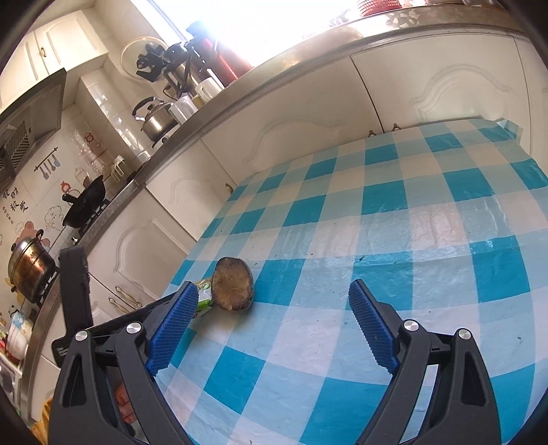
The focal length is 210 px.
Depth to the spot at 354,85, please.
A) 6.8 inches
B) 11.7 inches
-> B
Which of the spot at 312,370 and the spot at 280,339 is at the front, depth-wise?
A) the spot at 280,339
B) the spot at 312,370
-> B
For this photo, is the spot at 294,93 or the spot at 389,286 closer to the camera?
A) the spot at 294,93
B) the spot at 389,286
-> B
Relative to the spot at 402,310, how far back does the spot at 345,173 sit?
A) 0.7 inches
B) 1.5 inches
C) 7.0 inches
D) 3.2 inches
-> C
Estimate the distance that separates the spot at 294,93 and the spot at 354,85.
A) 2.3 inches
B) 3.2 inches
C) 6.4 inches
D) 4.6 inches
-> D
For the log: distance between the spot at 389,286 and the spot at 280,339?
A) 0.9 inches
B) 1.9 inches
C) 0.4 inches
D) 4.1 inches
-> D
